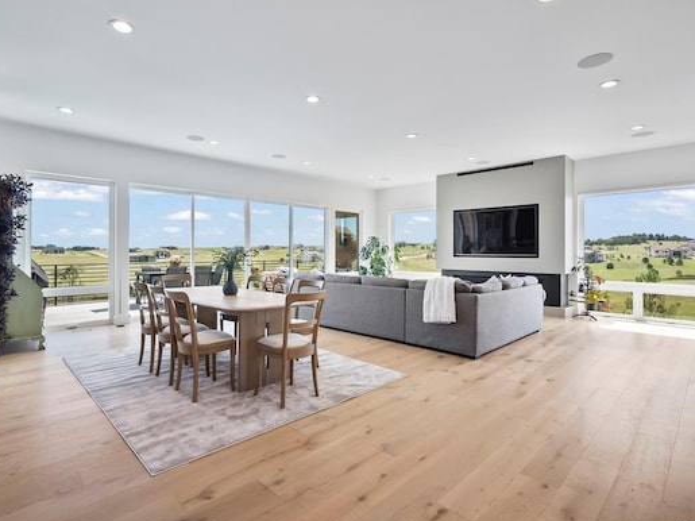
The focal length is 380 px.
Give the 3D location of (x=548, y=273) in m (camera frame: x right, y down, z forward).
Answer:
(3.58, 0.22, 7.01)

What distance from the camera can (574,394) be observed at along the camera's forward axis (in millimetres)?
3272

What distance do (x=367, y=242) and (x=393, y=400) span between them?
282 inches

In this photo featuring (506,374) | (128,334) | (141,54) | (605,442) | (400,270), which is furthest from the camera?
(400,270)

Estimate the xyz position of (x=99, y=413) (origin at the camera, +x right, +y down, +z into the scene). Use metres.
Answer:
(-1.83, 1.12, 2.72)

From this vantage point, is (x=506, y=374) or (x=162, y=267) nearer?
(x=506, y=374)

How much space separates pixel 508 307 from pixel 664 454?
2.47m

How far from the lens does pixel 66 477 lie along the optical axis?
77.2 inches

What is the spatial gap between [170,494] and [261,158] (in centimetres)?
582

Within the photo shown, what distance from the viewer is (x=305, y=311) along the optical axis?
5.80m

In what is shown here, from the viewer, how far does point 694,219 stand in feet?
20.4

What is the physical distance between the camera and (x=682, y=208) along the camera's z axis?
6.33m

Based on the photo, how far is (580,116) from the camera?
15.8 feet

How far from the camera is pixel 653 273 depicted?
21.6 feet

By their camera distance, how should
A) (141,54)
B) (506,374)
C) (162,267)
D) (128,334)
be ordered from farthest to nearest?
(162,267) > (128,334) > (506,374) > (141,54)

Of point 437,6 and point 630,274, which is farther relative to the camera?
point 630,274

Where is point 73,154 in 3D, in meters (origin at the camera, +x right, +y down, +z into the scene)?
(-4.00, -1.54, 5.31)

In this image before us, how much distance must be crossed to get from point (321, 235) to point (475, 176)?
370 cm

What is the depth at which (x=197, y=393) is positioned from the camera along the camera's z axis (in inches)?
119

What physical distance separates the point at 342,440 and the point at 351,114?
3639 millimetres

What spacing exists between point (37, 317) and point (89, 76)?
2936mm

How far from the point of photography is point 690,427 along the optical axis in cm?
273

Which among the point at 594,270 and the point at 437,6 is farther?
the point at 594,270
